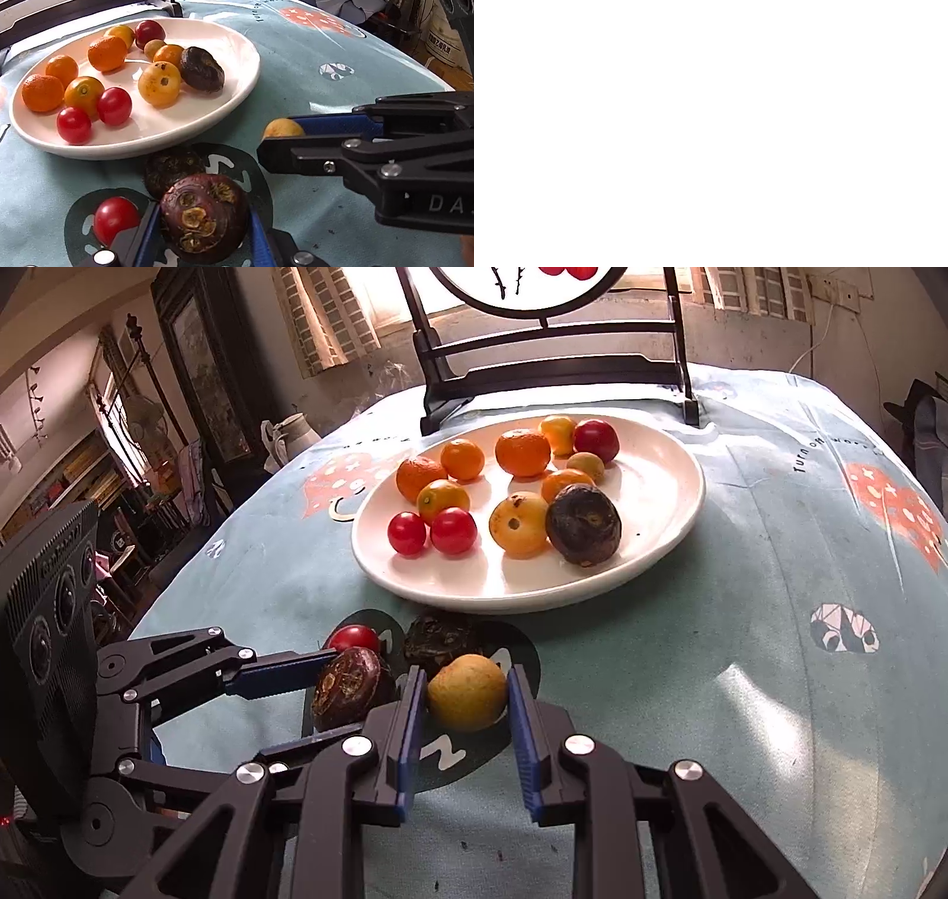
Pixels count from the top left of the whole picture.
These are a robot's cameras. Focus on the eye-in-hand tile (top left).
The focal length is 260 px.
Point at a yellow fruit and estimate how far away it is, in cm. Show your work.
Location: (283, 129)
Opposite edges: (264, 129), (301, 126)
Apparent size = √((301 - 264)² + (129 - 126)²) = 37 px
True size ≈ 2.0 cm
Depth = focal length × true size / apparent size = 260 × 2.0 / 37 = 14.1 cm
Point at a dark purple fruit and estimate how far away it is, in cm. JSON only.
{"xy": [203, 222], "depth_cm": 10.5}
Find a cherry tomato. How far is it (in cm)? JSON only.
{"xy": [117, 219], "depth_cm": 13.3}
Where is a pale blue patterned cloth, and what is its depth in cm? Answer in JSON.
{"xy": [329, 64], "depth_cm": 28.8}
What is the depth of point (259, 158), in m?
0.12
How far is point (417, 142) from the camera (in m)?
0.07
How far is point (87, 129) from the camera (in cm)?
18.8
